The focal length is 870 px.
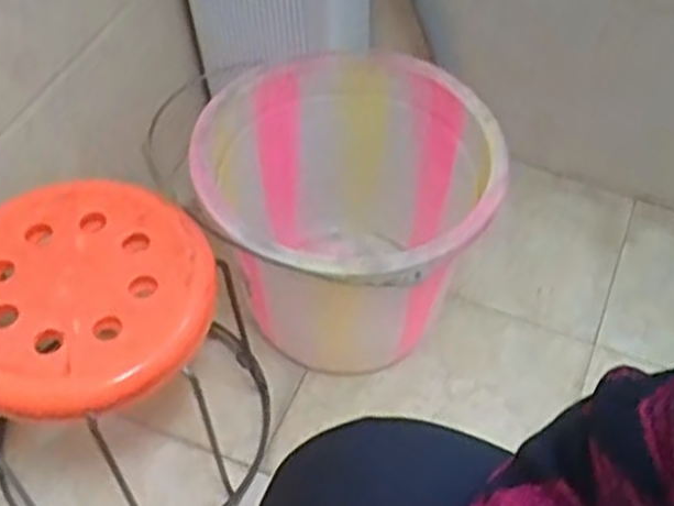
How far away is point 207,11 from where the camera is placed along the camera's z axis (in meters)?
1.07

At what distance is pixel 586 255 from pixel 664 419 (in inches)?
32.93

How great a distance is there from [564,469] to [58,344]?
0.48m

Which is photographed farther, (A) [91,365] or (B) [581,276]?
(B) [581,276]

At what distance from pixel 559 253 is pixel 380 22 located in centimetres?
37.7

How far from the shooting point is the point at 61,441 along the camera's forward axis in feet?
3.06

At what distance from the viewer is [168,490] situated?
0.93 metres

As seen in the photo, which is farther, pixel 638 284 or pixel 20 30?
pixel 638 284

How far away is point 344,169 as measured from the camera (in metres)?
1.06

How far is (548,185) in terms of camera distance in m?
1.14

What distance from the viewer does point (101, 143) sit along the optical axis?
1.00 m

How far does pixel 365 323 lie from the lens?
3.137 feet

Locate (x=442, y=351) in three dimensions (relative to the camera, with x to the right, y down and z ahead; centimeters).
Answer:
(12.2, 11.4, 100.3)

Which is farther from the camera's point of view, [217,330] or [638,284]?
[638,284]

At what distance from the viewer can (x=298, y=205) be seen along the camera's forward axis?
108.9cm

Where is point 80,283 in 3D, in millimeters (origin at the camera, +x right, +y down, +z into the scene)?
(-213, 25, 730)

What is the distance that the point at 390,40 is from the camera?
113.0 centimetres

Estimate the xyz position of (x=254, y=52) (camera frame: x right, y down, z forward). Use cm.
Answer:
(-10.3, -25.0, 108.7)

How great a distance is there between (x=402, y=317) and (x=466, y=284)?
0.16 metres

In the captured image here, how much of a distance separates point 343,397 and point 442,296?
0.18m

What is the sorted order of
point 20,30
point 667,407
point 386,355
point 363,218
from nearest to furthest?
point 667,407, point 20,30, point 386,355, point 363,218

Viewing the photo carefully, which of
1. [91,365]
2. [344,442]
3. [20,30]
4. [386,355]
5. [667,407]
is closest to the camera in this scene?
[667,407]

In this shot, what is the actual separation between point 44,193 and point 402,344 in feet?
1.37
